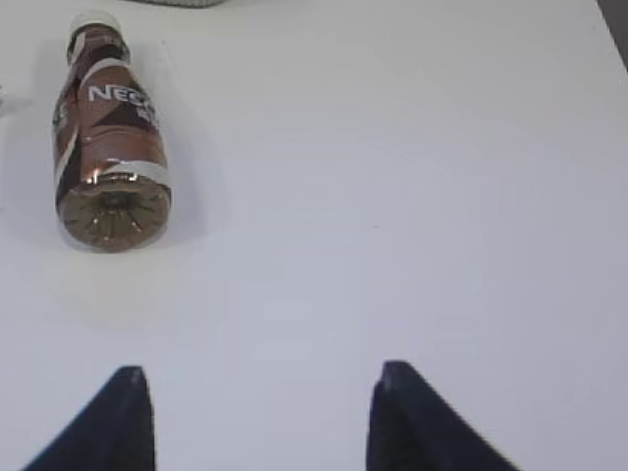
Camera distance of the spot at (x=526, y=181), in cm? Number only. 46.2
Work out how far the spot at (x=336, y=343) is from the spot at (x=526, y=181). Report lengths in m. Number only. 0.168
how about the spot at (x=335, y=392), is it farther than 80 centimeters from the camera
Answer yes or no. no
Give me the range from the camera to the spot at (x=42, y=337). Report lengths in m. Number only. 0.361
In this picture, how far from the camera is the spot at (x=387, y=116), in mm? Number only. 485
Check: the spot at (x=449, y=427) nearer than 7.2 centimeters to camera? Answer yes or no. no
